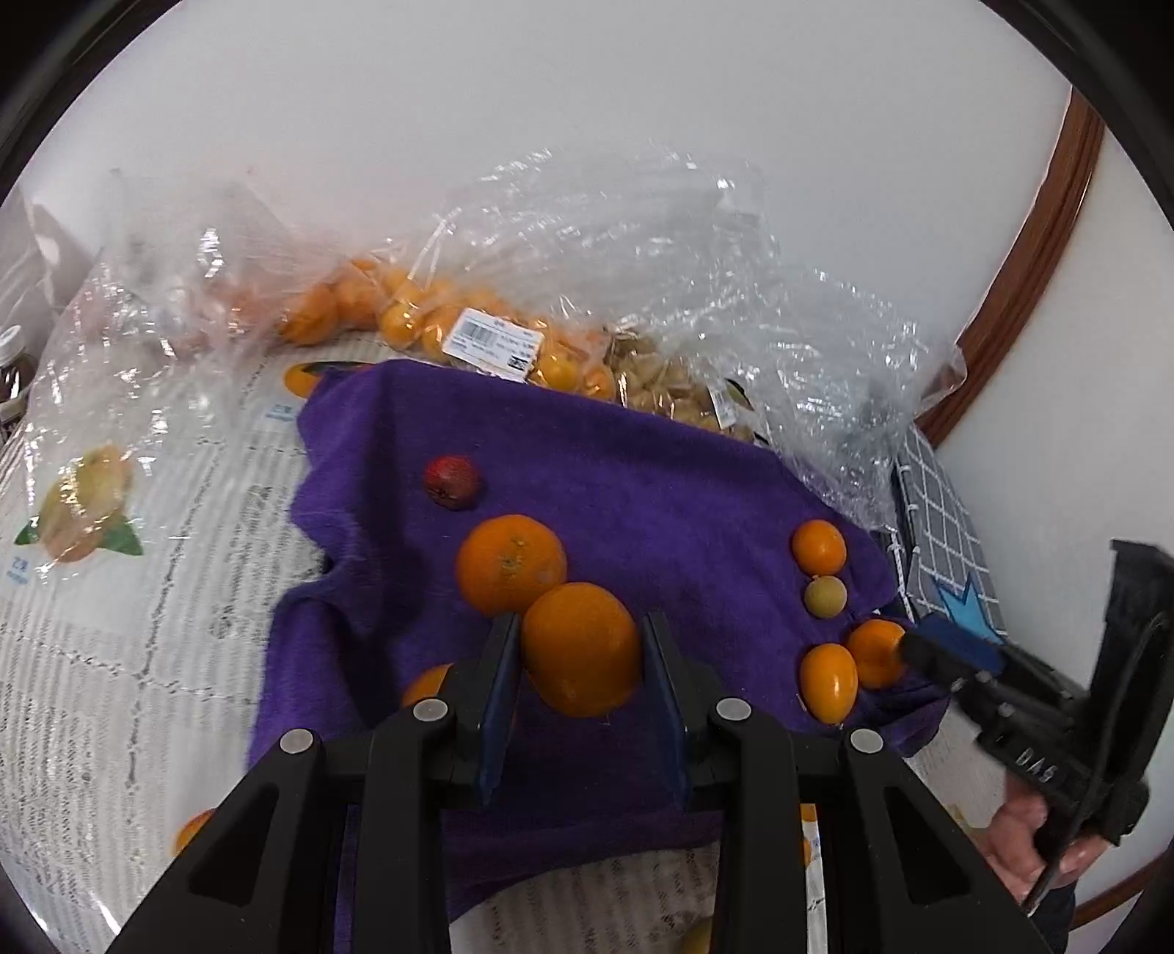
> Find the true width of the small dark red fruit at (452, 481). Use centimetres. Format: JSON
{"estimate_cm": 2.6}
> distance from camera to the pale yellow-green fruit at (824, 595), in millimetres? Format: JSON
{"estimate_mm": 238}
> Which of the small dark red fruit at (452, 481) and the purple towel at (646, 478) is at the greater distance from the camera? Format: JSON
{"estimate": "purple towel"}
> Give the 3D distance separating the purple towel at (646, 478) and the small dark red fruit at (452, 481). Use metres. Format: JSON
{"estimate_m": 0.125}
